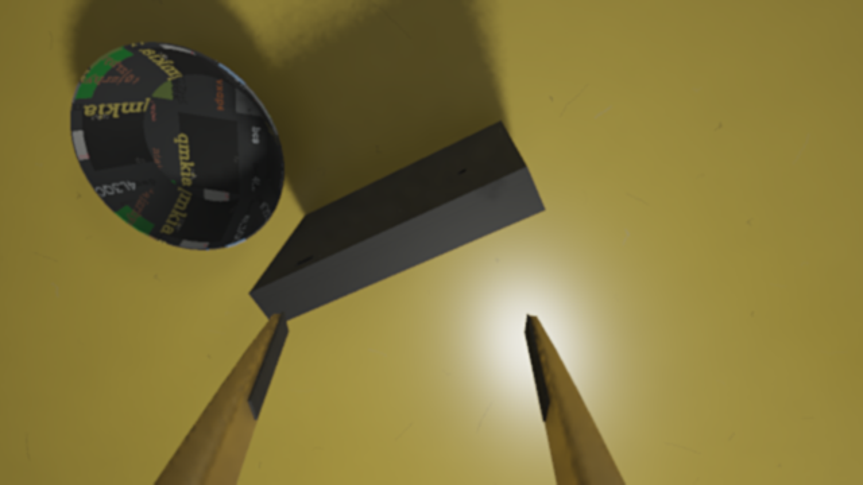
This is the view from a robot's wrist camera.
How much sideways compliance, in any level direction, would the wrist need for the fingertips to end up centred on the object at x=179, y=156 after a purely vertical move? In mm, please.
128
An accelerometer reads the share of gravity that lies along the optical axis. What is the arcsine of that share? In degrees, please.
64
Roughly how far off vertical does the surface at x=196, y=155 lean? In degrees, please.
90
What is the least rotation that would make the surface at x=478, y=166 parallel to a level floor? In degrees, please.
90
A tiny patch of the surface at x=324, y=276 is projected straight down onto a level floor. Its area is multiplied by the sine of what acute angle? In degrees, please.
90
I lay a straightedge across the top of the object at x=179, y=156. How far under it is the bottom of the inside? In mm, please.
33
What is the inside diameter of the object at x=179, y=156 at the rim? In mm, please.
107
